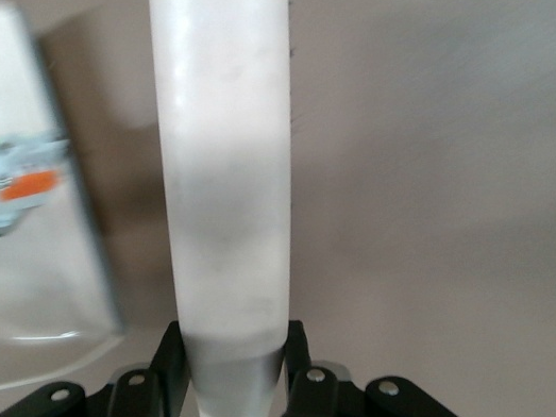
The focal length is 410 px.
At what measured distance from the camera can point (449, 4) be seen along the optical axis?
23.0cm

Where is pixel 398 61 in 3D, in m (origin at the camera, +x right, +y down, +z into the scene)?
(0.071, -0.087, 0.241)

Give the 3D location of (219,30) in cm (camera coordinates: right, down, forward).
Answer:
(-1.5, -4.5, 10.2)

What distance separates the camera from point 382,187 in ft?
0.849

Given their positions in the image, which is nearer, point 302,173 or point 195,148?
point 195,148

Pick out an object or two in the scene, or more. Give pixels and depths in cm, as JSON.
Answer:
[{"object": "pan", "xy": [16, 286], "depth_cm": 29.6}, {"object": "brush", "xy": [223, 148], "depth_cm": 11.1}]

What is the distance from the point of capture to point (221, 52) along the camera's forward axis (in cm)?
10.3

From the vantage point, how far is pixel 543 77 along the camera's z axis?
0.230 metres

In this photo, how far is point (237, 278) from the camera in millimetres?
124

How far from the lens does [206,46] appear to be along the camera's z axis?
0.103 metres

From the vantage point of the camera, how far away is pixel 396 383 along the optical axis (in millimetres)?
111

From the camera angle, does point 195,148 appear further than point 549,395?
No

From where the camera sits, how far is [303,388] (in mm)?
112

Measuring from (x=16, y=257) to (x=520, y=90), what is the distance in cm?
34.7

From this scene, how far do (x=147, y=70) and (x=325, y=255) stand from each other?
0.170m

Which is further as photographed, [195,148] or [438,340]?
[438,340]

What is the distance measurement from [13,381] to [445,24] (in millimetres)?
365

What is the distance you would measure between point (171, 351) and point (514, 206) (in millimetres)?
214
